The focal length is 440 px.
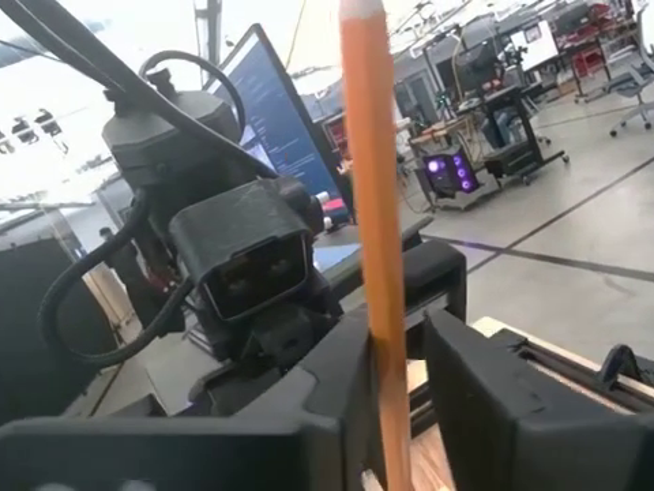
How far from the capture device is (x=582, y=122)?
5528 mm

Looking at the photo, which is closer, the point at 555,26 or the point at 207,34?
the point at 207,34

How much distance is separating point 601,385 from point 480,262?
9.754 ft

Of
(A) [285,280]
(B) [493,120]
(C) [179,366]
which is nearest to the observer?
(A) [285,280]

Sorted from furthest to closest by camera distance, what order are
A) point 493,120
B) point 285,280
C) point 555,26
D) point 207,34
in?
point 555,26
point 493,120
point 207,34
point 285,280

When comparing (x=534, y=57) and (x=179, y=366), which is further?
(x=534, y=57)

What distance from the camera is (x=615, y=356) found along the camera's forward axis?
0.539 meters

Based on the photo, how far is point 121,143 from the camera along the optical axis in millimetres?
202

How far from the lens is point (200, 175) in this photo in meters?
0.216

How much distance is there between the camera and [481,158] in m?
4.886

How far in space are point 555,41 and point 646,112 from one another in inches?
52.50

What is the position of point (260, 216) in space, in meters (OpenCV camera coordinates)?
(-0.026, -0.012, 0.181)

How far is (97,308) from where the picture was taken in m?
5.081

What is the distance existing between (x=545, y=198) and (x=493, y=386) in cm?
438.3

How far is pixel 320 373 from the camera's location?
0.072 metres

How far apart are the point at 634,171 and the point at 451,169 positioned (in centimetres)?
178.1

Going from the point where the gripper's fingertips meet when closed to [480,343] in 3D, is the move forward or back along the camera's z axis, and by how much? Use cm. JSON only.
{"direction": "back", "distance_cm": 2.6}

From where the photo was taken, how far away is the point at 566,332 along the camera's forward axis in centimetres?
213.9

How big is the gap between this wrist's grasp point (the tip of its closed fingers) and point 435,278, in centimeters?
10.7

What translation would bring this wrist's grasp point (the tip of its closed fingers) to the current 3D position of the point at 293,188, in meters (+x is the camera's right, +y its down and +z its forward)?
(-0.031, -0.043, 0.083)

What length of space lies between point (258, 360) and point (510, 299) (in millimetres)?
2744

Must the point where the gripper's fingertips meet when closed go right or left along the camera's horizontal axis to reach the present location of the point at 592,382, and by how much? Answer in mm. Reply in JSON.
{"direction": "right", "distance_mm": 326}

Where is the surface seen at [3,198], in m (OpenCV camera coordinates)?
(-3.105, -0.451, 4.421)

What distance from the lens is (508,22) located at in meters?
5.072

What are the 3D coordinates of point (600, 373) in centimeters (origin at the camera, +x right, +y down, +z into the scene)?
(34.9, 16.3, 54.2)

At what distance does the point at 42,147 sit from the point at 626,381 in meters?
5.388

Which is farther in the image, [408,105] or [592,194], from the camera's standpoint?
[408,105]
